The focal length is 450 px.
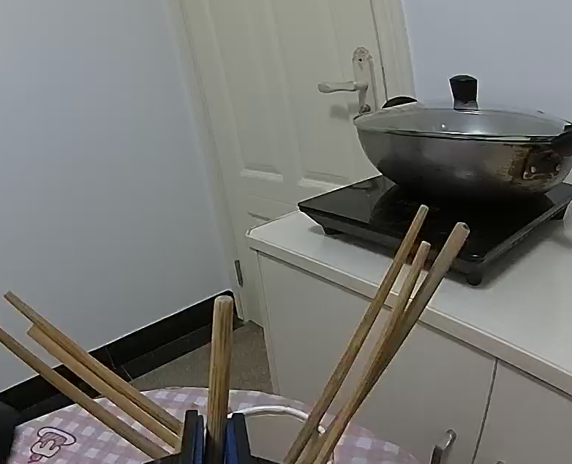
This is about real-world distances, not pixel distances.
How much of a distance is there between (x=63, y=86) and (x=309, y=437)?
4.975 ft

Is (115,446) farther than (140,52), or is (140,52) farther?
(140,52)

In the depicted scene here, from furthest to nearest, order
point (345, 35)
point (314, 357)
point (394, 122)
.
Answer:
point (345, 35) → point (314, 357) → point (394, 122)

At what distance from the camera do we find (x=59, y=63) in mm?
1349

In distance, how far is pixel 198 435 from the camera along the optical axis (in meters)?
0.100

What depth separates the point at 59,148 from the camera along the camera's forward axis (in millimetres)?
1408

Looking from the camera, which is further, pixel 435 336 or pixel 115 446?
pixel 435 336

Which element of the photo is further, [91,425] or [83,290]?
[83,290]

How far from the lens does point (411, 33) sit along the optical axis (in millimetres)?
854

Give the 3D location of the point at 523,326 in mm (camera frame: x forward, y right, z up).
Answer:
(362, 217, -74)

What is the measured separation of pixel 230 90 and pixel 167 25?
40.8 centimetres

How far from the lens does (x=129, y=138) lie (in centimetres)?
155.1

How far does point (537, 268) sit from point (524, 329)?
0.133 meters

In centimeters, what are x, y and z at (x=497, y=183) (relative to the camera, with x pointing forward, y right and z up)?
(47.0, 23.7, 6.3)

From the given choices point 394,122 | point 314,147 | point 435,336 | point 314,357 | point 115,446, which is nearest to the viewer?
point 115,446

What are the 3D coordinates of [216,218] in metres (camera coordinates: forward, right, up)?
(1.816, -0.276, 0.058)

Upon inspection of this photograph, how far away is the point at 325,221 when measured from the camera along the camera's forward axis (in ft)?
1.899

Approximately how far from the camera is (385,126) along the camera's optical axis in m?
0.528

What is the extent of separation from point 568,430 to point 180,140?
1586mm

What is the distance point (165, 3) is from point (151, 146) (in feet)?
1.861

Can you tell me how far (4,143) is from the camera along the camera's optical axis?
129.1 cm

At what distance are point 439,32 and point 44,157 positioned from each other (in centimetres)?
126.6

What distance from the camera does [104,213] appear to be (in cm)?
154.8
